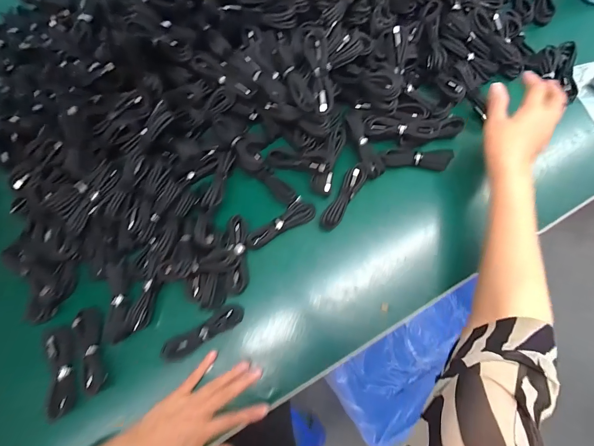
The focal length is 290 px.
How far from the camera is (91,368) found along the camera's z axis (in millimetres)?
392

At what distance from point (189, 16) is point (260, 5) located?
0.378ft

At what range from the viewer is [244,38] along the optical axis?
46.0 centimetres

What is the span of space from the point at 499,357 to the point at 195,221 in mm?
388

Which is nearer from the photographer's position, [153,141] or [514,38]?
[153,141]

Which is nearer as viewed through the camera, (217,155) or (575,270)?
(217,155)

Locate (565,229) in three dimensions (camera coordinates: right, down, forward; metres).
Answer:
(1.220, 0.031, 1.327)

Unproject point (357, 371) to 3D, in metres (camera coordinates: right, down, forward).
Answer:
(0.215, 0.530, 1.041)

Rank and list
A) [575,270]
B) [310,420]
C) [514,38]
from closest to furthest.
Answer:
[514,38] < [310,420] < [575,270]

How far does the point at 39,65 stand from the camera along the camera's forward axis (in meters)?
0.522

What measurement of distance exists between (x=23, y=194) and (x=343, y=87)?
0.508m

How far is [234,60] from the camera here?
44.2 cm

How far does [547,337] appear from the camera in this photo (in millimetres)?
284

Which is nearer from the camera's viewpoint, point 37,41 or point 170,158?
point 170,158

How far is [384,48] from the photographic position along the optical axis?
17.80 inches

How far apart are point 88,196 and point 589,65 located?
862 millimetres

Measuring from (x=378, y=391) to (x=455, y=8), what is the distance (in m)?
1.100

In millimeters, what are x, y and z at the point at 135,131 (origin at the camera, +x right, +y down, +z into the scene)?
(-246, -140, 446)

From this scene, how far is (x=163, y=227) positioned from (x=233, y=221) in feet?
0.338

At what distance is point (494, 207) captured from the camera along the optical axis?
0.361m

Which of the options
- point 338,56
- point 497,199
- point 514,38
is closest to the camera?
point 497,199

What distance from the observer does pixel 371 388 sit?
1.034 m

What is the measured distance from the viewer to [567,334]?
4.739 feet
